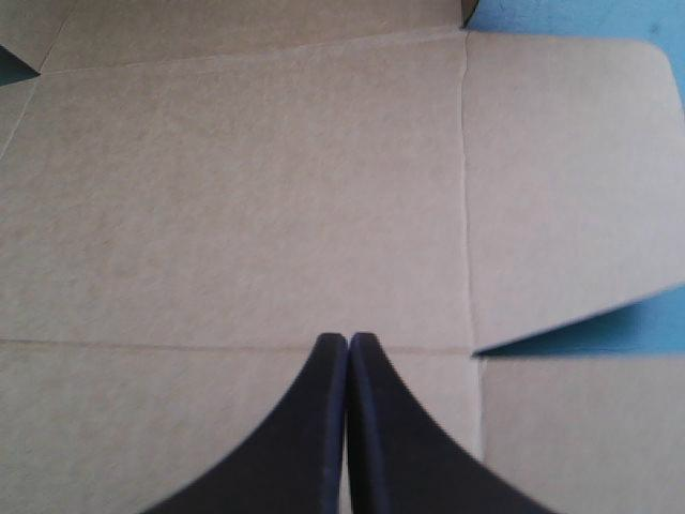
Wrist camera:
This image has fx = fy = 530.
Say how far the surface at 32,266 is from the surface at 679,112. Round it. Just about 36 centimetres.
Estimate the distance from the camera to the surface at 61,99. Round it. Roughly 35 centimetres.
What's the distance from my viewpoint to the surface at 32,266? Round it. The camera is 28 centimetres from the surface at 32,266.
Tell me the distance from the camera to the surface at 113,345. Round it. Depth: 25 centimetres.
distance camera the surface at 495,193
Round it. It's about 28 centimetres away.
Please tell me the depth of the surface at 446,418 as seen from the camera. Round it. Roughly 22 centimetres from the viewpoint.
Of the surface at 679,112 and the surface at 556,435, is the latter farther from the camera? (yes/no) No.
